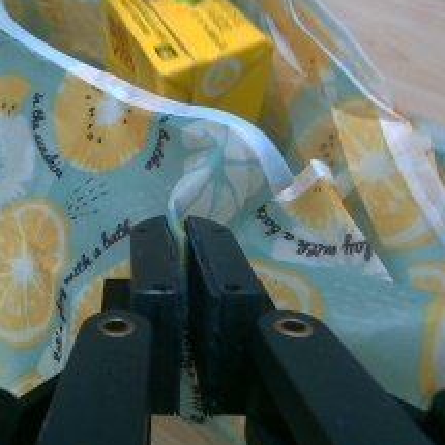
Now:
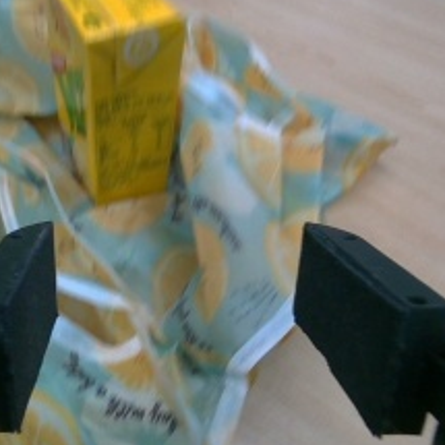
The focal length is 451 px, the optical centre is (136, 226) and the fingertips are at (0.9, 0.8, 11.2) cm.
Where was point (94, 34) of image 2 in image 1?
[170, 67]
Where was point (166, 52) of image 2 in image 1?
[250, 76]
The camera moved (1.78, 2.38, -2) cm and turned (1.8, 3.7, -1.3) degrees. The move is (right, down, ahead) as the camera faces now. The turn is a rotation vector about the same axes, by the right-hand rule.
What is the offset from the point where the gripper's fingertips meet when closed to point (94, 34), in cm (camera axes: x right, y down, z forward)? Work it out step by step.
Match in image 1: (170, 67)
Lens distortion: small
Corrected for the turn = (170, 67) rotated by (-1.8, -3.7, 1.3) degrees = (144, 84)
Disparity in x = 144 − 94 = 50 px
Pixels from centre = 144 − 136 = 8 px
Depth = (focal length × move right − pixels from centre × move ahead) ÷ disparity = (451 × 1.78 − 8 × (-2)) ÷ 50 = (802.78 − (-16)) ÷ 50 = 818.78 ÷ 50 = 16.4 cm
Right of the camera = (x − centre x) × depth ÷ focal length = (94 − 136) × 16.4 ÷ 451 = -1.5 cm
Down from the camera = (y − centre y) × depth ÷ focal length = (34 − 226) × 16.4 ÷ 451 = -7.0 cm
From the fingertips = (right, down, depth) − fingertips = (-1.5, -7.0, 16.4) − (0.9, 0.8, 11.2) = (-2.4, -7.8, 5.2) cm
Between the fingers? no
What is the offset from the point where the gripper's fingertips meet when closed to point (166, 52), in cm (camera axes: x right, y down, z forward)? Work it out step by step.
Match in image 1: (250, 76)
Lens distortion: small
Corrected for the turn = (250, 76) rotated by (-1.8, -3.7, 1.3) degrees = (222, 96)
Disparity in x = 222 − 166 = 56 px
Pixels from centre = 222 − 136 = 86 px
Depth = (focal length × move right − pixels from centre × move ahead) ÷ disparity = (451 × 1.78 − 86 × (-2)) ÷ 56 = (802.78 − (-172)) ÷ 56 = 974.78 ÷ 56 = 17.4 cm
Right of the camera = (x − centre x) × depth ÷ focal length = (166 − 136) × 17.4 ÷ 451 = 1.2 cm
Down from the camera = (y − centre y) × depth ÷ focal length = (52 − 226) × 17.4 ÷ 451 = -6.7 cm
From the fingertips = (right, down, depth) − fingertips = (1.2, -6.7, 17.4) − (0.9, 0.8, 11.2) = (0.3, -7.5, 6.2) cm
Between the fingers? no
